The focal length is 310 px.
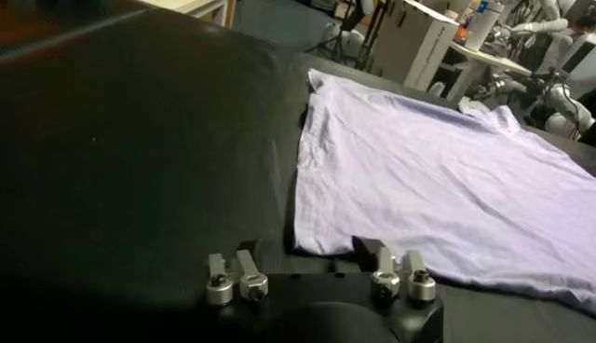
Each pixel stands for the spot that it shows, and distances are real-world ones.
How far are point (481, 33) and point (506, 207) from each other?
127.4 cm

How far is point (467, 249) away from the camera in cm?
28.2

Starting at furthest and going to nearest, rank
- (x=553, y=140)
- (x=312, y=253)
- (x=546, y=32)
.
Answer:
(x=546, y=32) > (x=553, y=140) > (x=312, y=253)

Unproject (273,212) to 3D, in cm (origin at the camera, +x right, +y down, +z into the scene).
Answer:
(-2.2, 3.4, 26.4)

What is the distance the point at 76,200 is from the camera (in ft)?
0.719

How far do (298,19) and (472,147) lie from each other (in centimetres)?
465.3

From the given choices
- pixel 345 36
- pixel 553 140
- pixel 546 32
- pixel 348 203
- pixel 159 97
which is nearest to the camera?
pixel 348 203

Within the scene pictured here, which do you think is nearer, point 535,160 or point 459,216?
point 459,216

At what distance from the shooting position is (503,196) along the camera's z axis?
39.0 centimetres

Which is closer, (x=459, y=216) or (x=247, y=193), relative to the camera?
(x=247, y=193)

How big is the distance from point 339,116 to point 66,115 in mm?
316

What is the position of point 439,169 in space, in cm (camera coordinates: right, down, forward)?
(18.2, -0.4, 39.7)

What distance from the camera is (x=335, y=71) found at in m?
0.601

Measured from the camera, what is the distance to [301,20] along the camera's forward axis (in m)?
4.491

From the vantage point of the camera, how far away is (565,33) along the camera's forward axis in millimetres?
2242

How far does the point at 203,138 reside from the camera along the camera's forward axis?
1.047 feet

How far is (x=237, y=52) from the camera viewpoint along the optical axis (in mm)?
535

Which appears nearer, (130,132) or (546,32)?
(130,132)

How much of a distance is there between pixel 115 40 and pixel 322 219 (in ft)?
1.345

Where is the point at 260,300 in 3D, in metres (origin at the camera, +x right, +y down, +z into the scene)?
(-0.020, 0.064, 0.153)

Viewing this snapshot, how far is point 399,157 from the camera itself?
15.49 inches

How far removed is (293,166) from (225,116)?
0.109m

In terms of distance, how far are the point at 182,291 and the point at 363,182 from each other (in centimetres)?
20.3
